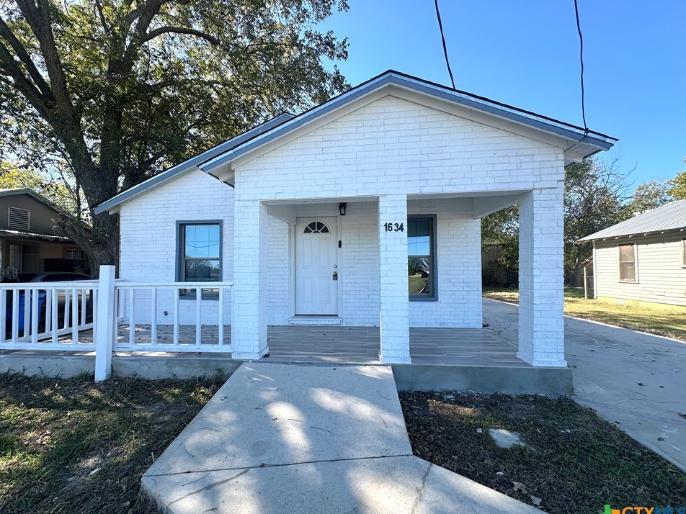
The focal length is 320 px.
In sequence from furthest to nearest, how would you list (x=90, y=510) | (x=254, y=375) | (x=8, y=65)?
(x=8, y=65) → (x=254, y=375) → (x=90, y=510)

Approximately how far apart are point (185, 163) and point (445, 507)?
713cm

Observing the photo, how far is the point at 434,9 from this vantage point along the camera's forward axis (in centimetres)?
439

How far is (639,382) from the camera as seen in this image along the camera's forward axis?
469 cm

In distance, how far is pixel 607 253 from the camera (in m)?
14.6

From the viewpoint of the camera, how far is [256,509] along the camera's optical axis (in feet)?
6.72

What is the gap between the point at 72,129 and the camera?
8.55m

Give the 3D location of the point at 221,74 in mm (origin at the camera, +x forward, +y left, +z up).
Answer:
(11277, 4273, 6391)

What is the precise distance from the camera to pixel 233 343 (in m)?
4.49

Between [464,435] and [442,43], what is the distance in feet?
16.1

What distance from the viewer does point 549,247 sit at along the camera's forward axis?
13.7ft

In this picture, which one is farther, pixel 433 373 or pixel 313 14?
pixel 313 14

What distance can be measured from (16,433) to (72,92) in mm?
9541

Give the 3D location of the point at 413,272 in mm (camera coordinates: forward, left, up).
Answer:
(7080, -1528, -345)

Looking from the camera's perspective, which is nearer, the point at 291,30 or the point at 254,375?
the point at 254,375

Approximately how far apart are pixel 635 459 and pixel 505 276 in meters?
20.6

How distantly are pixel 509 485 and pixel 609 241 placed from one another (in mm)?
15988

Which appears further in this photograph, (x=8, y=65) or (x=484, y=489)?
(x=8, y=65)

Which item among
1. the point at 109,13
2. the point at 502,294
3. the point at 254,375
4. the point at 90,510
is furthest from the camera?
the point at 502,294

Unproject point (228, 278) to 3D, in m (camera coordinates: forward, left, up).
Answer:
(6.97, 2.53, -0.49)

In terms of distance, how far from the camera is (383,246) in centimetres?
441

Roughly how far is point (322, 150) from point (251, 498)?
13.0 ft

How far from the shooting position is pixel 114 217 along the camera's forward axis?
8767 millimetres
